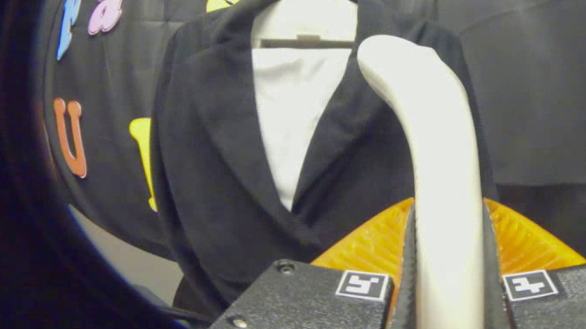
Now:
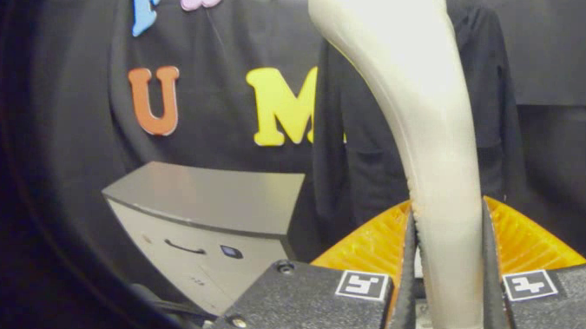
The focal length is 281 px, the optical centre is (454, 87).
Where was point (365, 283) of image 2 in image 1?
on the gripper
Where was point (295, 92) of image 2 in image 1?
hidden
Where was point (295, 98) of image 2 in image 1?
hidden
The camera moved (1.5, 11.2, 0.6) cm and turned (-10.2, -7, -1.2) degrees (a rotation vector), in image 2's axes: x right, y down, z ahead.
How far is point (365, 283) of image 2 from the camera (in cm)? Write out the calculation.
Same point in image 1: it moves with the camera, so can't triangulate
Estimated depth ≈ 5.8 cm
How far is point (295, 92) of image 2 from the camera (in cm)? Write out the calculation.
Same point in image 1: hidden, so can't triangulate
Estimated depth ≈ 60.3 cm
